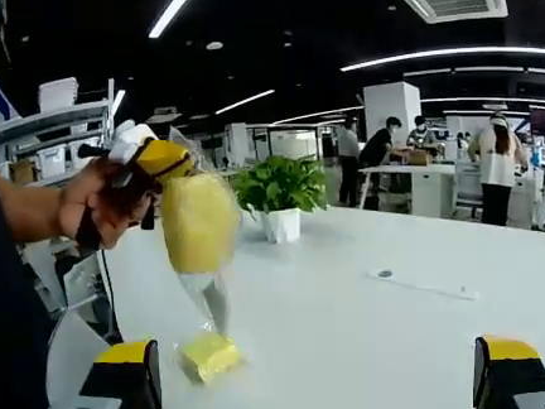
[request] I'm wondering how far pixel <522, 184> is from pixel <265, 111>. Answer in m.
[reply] 5.470 meters
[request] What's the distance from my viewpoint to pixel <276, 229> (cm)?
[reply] 95.9 centimeters
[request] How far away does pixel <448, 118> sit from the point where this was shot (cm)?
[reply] 543.4 centimeters
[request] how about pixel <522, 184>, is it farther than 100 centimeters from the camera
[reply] yes
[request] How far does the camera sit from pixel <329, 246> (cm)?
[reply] 87.9 centimeters
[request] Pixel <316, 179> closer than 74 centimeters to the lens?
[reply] no
